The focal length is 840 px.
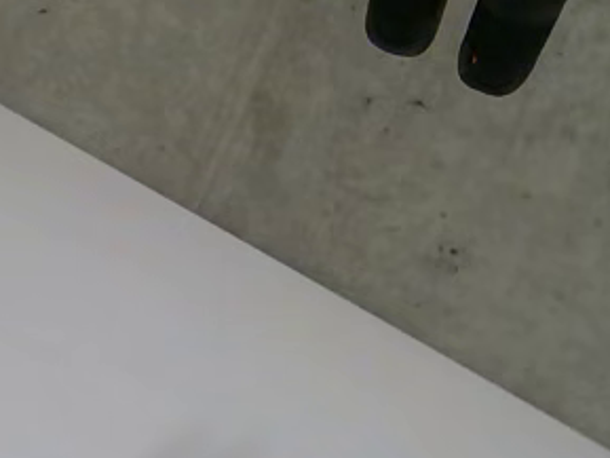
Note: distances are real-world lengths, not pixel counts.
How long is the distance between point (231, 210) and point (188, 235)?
5.7 centimetres

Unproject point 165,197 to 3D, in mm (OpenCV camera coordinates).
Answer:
(-125, -28, 741)

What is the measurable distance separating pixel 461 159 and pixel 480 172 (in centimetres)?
1.7

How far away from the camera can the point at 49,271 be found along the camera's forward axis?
533 millimetres

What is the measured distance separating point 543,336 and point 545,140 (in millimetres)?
148

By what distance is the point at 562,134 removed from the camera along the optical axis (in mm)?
636

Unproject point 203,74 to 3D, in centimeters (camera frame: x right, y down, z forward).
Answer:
(-8.7, -13.1, 71.0)

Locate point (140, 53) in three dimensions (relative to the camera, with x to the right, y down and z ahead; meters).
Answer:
(-0.144, -0.154, 0.723)

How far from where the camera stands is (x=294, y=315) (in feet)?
2.083

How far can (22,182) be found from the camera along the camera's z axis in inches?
25.22

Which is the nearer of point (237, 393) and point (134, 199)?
point (237, 393)

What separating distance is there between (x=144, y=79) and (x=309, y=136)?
0.158 meters

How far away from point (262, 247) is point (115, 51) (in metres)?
0.219

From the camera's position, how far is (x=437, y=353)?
0.687 meters

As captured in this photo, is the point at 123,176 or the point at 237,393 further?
the point at 123,176

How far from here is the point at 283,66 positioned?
2.255 feet

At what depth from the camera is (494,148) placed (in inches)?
25.66

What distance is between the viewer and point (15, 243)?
1.789ft

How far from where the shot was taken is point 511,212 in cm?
65.6

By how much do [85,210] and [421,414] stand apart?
0.961ft
